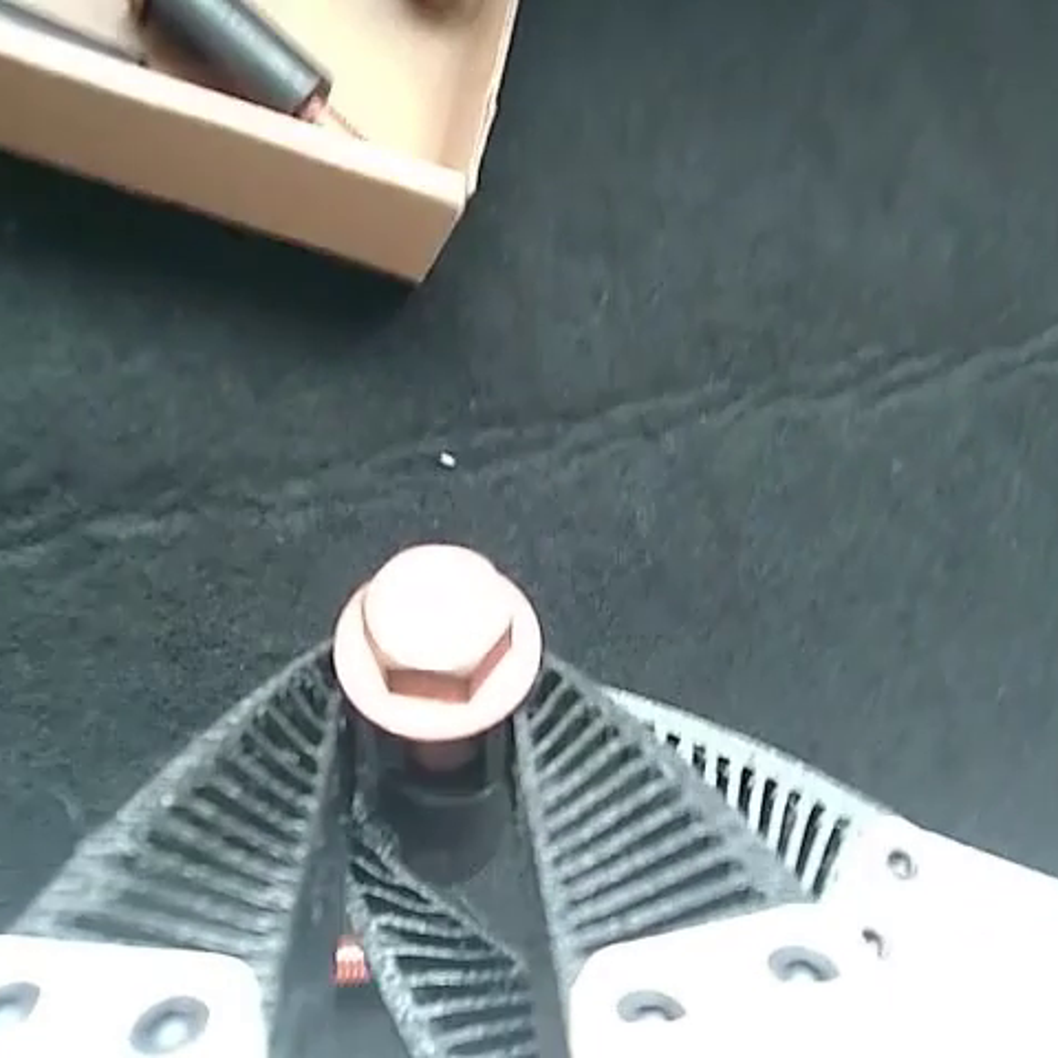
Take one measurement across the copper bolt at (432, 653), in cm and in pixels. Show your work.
Physical size ~ 2.2 cm
Edges: (368, 718), (505, 580)
Apparent size = sqrt((505 - 368)**2 + (718 - 580)**2) = 194 px
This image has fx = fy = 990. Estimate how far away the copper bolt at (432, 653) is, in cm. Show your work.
Depth = focal length * physical size / apparent size = 990 * 2.2 / 194 = 11.2 cm
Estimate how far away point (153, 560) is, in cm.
21.8
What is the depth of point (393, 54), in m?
0.275
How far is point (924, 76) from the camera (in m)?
0.319
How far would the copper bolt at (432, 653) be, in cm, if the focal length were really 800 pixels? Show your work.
Depth = focal length * physical size / apparent size = 800 * 2.2 / 194 = 9.1 cm
